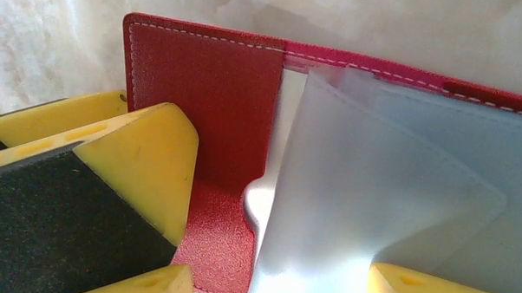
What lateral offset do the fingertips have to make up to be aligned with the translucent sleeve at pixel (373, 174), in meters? Around 0.023 m to the right.
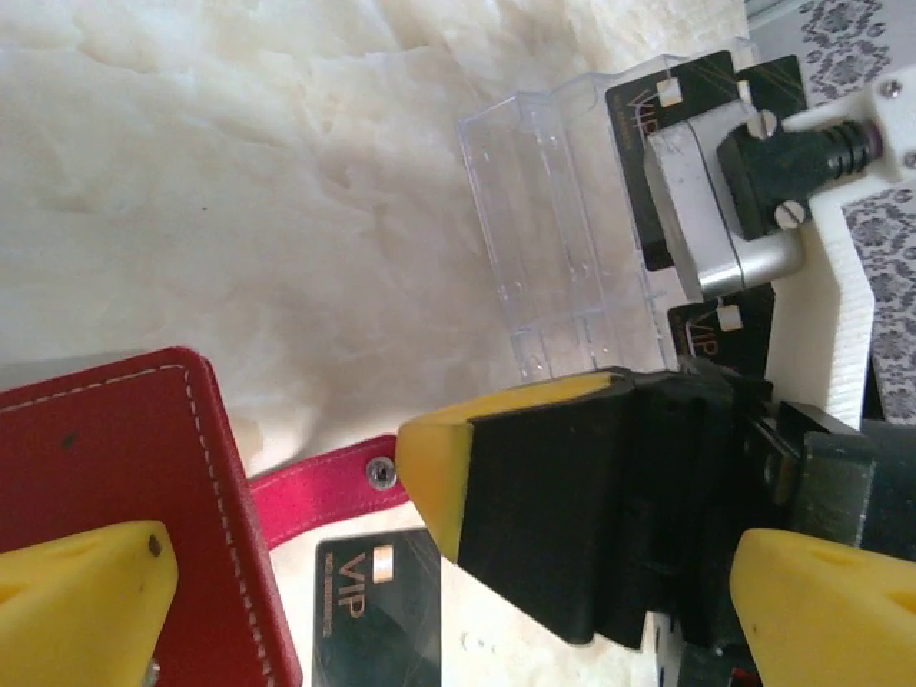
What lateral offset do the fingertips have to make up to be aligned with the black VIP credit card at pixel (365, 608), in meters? Around 0.029 m to the left.
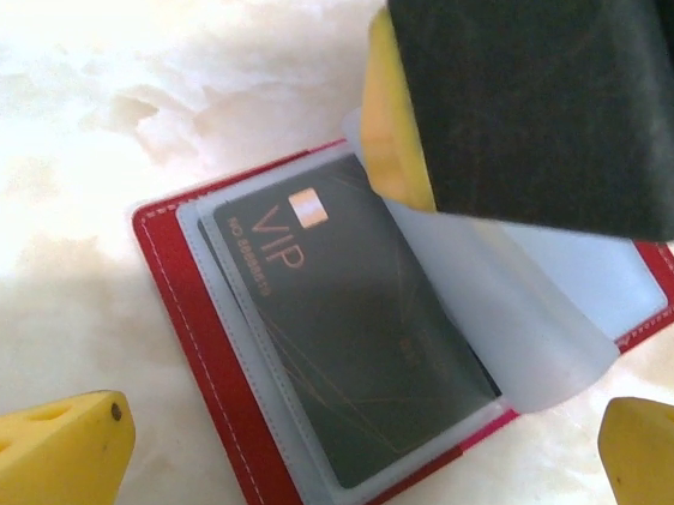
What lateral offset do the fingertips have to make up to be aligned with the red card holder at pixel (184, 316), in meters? Around 0.052 m to the left.
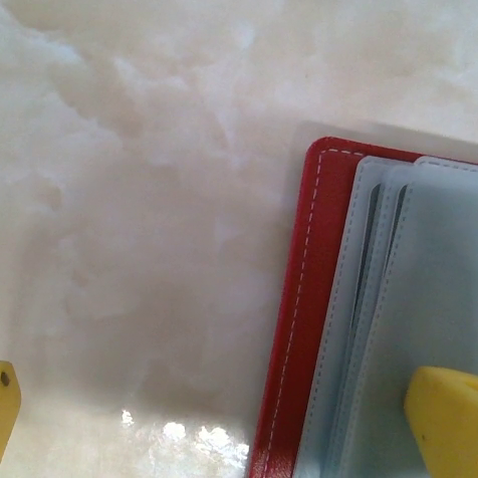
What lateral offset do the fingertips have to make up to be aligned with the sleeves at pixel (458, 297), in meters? Around 0.058 m to the right.
